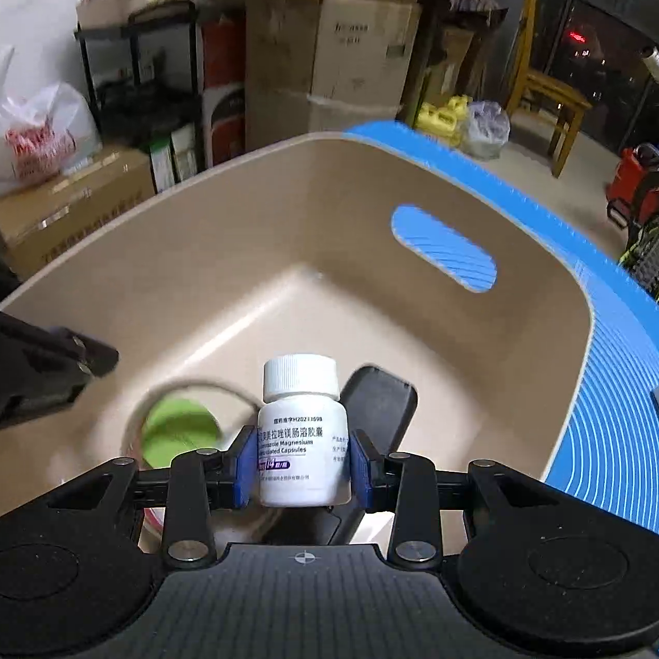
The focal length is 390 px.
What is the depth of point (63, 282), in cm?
15.7
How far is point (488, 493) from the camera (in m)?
0.074
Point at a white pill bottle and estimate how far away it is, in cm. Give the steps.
Location: (302, 432)
Edges: (257, 430), (349, 430)
Apparent size = 349 − 257 = 92 px
Actual size ≈ 3.3 cm
Depth = focal length × actual size ÷ apparent size = 390 × 3.3 ÷ 92 = 14.0 cm
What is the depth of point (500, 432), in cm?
19.5
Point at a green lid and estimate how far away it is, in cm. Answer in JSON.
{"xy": [178, 427], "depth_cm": 21.3}
